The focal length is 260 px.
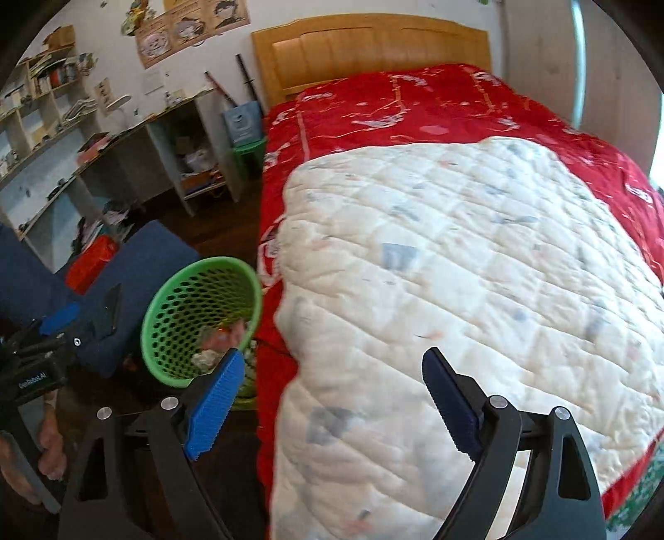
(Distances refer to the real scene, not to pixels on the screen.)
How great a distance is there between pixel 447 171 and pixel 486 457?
19.79 inches

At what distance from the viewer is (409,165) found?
1.471 ft

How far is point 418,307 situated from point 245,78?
188.6 centimetres

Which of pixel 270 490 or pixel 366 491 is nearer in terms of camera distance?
pixel 366 491

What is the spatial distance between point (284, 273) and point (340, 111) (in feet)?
2.738

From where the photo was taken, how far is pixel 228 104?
54.77 inches

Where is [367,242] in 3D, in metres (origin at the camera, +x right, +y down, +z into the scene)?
(0.044, -0.049, 0.306)

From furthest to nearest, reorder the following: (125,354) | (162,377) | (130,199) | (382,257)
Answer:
(130,199) > (125,354) > (162,377) > (382,257)

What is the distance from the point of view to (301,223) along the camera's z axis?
368 mm

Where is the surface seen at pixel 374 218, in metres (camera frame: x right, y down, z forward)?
(0.058, -0.087, 0.336)

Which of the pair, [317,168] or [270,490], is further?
[317,168]

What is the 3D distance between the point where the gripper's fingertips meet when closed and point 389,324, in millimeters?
117

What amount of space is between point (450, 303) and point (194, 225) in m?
1.642

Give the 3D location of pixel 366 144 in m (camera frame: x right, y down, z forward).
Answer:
(0.088, -0.347, 0.571)

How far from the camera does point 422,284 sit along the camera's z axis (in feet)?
0.853

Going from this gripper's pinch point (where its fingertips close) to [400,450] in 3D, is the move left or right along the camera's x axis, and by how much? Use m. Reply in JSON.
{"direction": "right", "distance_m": 0.052}

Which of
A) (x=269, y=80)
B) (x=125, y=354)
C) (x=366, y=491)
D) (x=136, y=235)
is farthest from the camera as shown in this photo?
(x=269, y=80)

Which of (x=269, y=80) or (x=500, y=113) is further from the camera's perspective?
(x=269, y=80)

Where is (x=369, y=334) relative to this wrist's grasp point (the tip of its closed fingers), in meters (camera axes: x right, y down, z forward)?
(0.034, 0.011, 0.101)

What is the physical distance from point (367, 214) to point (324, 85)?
4.549ft

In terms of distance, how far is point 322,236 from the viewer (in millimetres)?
334

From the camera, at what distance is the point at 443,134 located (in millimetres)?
587

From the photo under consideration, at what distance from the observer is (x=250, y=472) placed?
9.40 inches

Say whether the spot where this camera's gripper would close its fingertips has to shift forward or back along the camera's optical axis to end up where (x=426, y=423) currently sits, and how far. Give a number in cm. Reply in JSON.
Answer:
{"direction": "forward", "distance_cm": 4.0}

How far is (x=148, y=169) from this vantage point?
158.9 centimetres

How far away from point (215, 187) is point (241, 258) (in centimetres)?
59.0

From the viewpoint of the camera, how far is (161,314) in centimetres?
45.4
